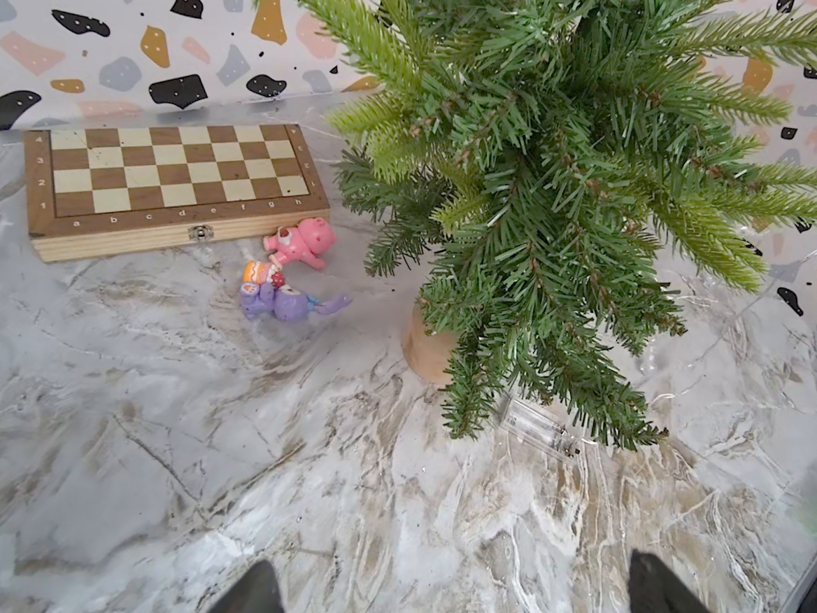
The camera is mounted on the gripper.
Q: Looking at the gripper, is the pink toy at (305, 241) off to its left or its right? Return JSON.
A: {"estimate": "left"}
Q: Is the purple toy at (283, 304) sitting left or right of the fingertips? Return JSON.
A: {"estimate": "left"}
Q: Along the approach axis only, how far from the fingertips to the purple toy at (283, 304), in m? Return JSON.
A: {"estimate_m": 0.305}
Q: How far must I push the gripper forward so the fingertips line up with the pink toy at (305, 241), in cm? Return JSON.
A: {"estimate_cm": 37.3}
